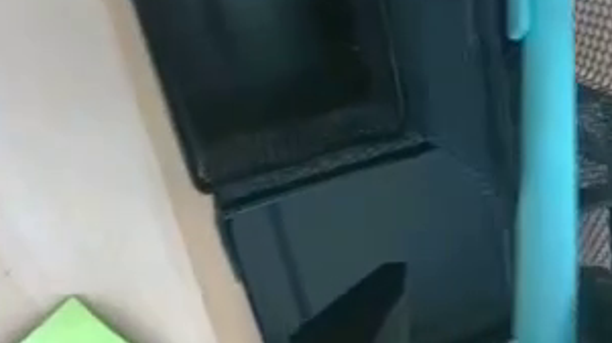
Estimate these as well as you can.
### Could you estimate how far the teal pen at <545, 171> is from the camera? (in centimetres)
9.5 centimetres

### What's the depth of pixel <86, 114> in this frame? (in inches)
7.4 inches

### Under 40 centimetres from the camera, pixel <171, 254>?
Yep

